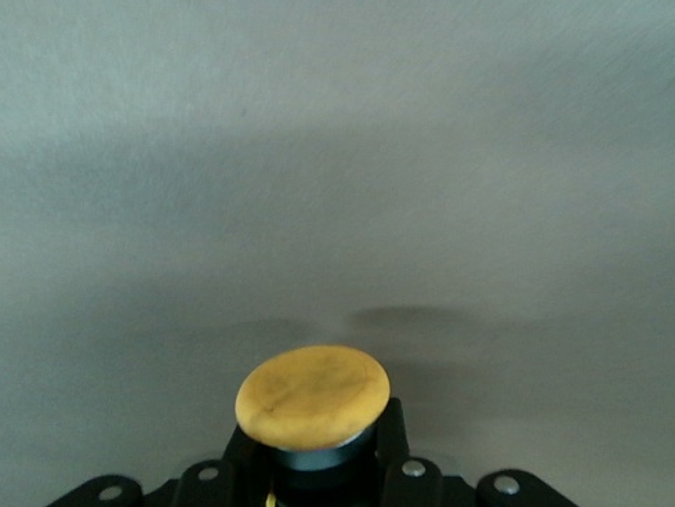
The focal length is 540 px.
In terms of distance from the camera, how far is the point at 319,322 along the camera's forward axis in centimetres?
18.3

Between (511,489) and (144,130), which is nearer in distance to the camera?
(511,489)

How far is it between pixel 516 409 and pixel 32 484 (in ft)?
0.644

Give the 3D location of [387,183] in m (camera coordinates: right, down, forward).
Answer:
(0.016, -0.022, 0.165)

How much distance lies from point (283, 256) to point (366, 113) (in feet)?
0.176

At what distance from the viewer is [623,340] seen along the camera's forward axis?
16.7 cm

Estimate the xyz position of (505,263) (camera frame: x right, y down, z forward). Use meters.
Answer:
(0.053, 0.003, 0.166)

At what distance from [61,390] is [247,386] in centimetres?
10.8

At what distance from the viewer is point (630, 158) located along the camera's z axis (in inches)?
5.91

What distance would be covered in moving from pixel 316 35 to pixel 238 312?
9.5 centimetres

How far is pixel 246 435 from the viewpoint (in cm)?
13.9

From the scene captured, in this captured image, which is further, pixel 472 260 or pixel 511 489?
pixel 472 260

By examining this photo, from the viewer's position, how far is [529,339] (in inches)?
6.76

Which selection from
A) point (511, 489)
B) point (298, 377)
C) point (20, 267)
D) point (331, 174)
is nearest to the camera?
point (511, 489)

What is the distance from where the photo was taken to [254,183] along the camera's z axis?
0.172 m

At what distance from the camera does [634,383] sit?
170mm

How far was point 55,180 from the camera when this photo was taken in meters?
0.184

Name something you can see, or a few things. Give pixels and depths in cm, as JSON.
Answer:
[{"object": "button", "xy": [312, 395], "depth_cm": 13.6}]
